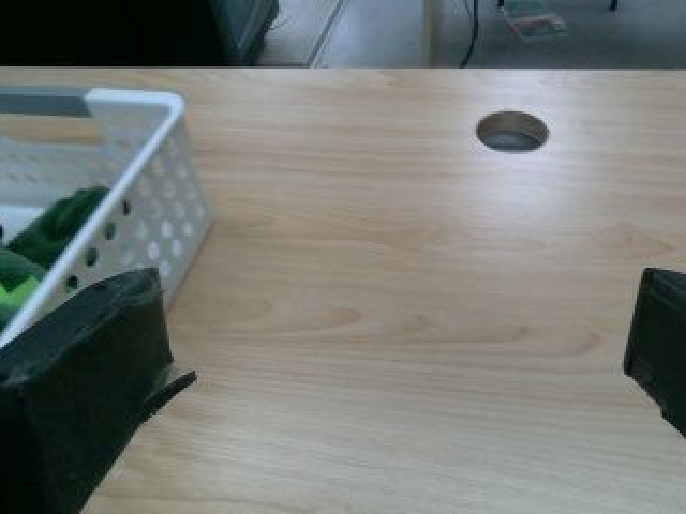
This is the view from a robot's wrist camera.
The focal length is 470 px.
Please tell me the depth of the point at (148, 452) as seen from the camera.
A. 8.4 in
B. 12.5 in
A. 8.4 in
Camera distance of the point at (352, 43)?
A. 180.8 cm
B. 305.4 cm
A. 180.8 cm
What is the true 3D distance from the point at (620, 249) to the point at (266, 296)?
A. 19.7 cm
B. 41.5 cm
A. 19.7 cm
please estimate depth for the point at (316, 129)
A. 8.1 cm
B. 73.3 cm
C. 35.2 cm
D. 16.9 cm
C. 35.2 cm
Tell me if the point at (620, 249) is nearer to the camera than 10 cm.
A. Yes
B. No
B. No
